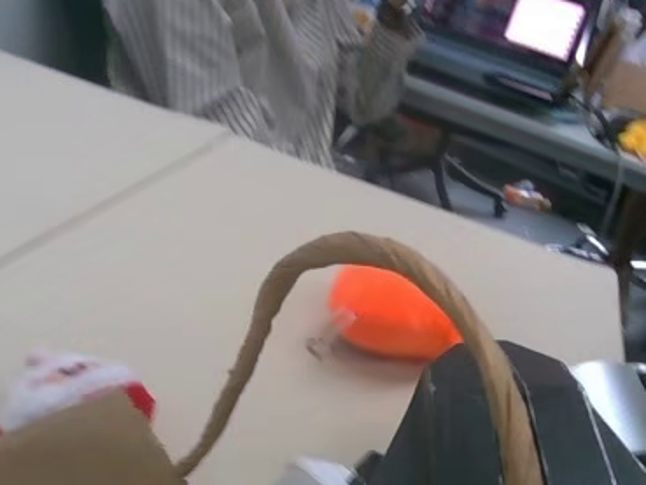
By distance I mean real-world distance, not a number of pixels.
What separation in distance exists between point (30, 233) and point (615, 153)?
39.41 inches

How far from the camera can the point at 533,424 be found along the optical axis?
6.4 cm

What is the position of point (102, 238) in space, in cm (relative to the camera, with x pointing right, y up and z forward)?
(-15.3, 0.1, 50.4)

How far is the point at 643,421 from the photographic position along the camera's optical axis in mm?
259

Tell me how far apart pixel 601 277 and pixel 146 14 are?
0.738 meters

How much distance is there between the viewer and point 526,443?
61 mm

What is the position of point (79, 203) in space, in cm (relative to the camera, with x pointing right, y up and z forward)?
(-18.0, 2.7, 54.1)

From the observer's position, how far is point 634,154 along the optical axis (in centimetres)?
119.2

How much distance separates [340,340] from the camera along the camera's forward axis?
1.456ft

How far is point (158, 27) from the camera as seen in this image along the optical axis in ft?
3.352

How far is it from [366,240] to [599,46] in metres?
1.433

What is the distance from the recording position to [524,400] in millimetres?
68

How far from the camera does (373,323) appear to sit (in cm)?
40.2

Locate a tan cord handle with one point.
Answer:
(398, 256)
